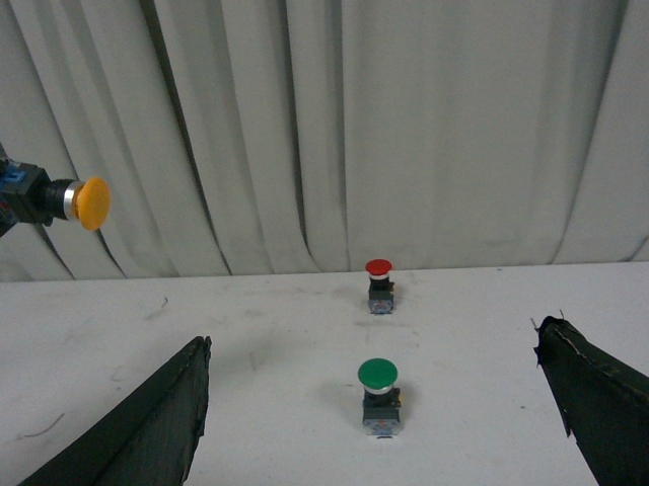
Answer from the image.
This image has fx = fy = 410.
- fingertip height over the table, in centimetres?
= 29.6
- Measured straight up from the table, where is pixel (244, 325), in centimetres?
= 0.0
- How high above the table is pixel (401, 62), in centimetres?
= 33.5
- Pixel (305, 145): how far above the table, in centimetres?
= 24.0
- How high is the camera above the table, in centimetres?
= 36.1
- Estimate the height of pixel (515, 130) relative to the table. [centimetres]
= 23.1
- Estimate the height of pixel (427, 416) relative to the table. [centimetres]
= 0.0
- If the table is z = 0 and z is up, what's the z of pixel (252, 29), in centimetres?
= 39.9
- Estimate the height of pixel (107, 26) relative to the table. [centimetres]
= 43.1
